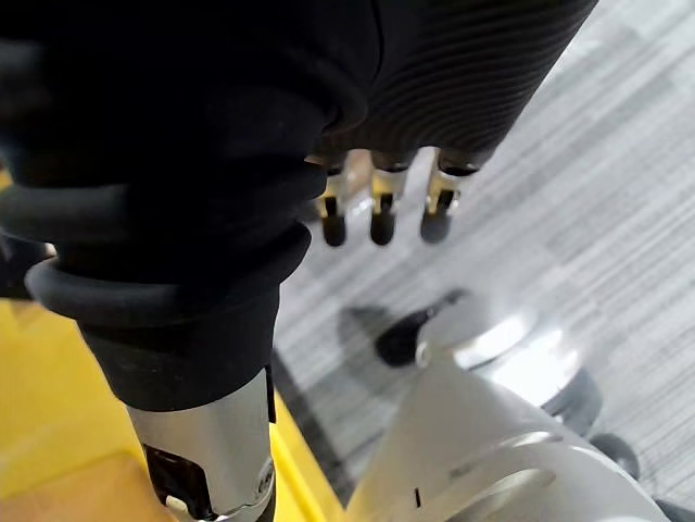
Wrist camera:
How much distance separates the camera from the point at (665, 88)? It's about 51.8 cm away.
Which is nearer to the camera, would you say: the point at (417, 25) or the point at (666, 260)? The nearer one is the point at (417, 25).
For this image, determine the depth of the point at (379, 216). Looks like 18.4 cm.
